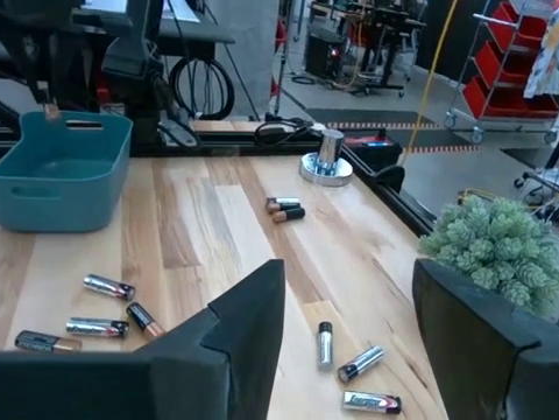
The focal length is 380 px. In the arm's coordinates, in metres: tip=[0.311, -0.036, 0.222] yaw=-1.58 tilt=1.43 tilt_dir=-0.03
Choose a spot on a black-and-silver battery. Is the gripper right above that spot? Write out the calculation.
Black-and-silver battery: pixel (361, 363)
Spot straight below the gripper: below the picture
Offset right in the picture ≈ 0.066 m
Offset up in the picture ≈ 0.150 m
Picture right, in the arm's axes = (cos(yaw), sin(yaw)) = (cos(-1.58), sin(-1.58)) = (-0.009, -1.000)
Picture up, in the arm's axes = (-sin(yaw), cos(yaw)) = (1.000, -0.009)
Move = offset right × picture right + offset up × picture up = 0.066 × (-0.009, -1.000) + 0.150 × (1.000, -0.009) = (0.149, -0.067) m
Goal = tip + move = (0.311, -0.036) + (0.149, -0.067) = (0.460, -0.103) m
Length of the move = √(0.149² + (-0.067)²) = 0.163 m
Lined up (within 0.02 m)? 0.163 ≥ 0.02, so no
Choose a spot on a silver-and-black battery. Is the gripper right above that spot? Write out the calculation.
Silver-and-black battery: pixel (325, 326)
Spot straight below the gripper: below the picture
Offset right in the picture ≈ 0.032 m
Offset up in the picture ≈ 0.188 m
Picture right, in the arm's axes = (cos(yaw), sin(yaw)) = (cos(-1.58), sin(-1.58)) = (-0.009, -1.000)
Picture up, in the arm's axes = (-sin(yaw), cos(yaw)) = (1.000, -0.009)
Move = offset right × picture right + offset up × picture up = 0.032 × (-0.009, -1.000) + 0.188 × (1.000, -0.009) = (0.188, -0.034) m
Goal = tip + move = (0.311, -0.036) + (0.188, -0.034) = (0.499, -0.070) m
Length of the move = √(0.188² + (-0.034)²) = 0.191 m
Lined up (within 0.02 m)? 0.191 ≥ 0.02, so no
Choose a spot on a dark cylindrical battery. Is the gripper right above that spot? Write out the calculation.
Dark cylindrical battery: pixel (35, 342)
Spot straight below the gripper: below the picture
Offset right in the picture ≈ -0.212 m
Offset up in the picture ≈ 0.130 m
Picture right, in the arm's axes = (cos(yaw), sin(yaw)) = (cos(-1.58), sin(-1.58)) = (-0.009, -1.000)
Picture up, in the arm's axes = (-sin(yaw), cos(yaw)) = (1.000, -0.009)
Move = offset right × picture right + offset up × picture up = -0.212 × (-0.009, -1.000) + 0.130 × (1.000, -0.009) = (0.132, 0.211) m
Goal = tip + move = (0.311, -0.036) + (0.132, 0.211) = (0.443, 0.175) m
Length of the move = √(0.132² + 0.211²) = 0.249 m
Lined up (within 0.02 m)? 0.249 ≥ 0.02, so no
